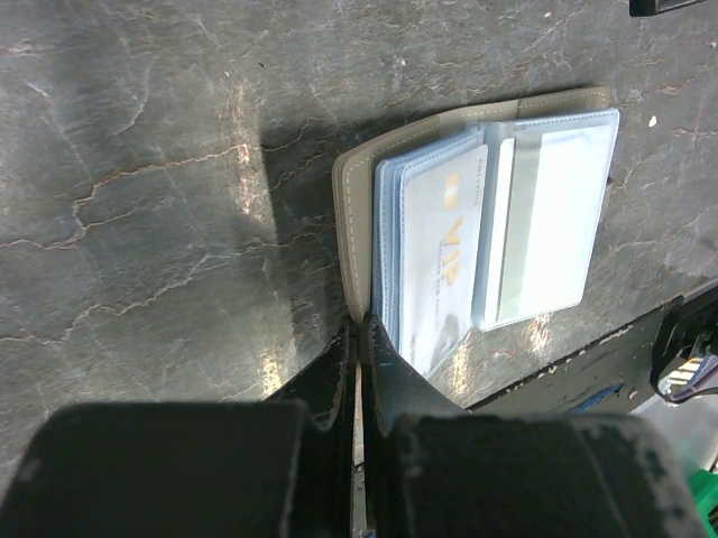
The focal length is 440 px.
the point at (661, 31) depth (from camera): 0.211 meters
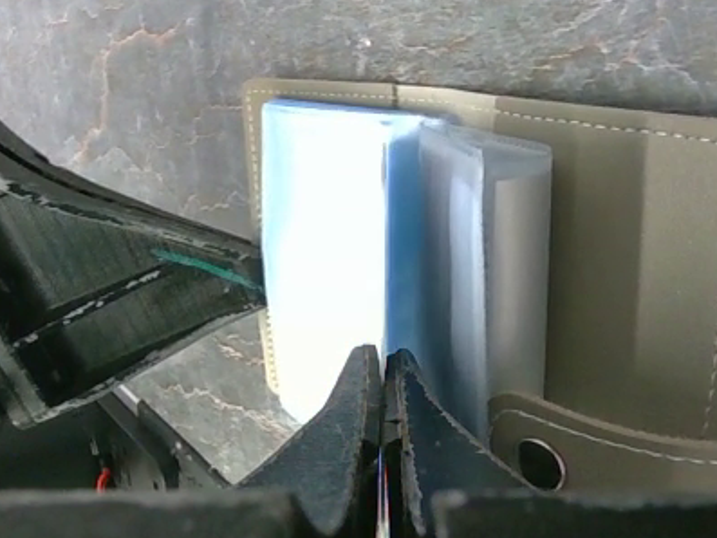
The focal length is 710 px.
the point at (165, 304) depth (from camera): 0.213 meters
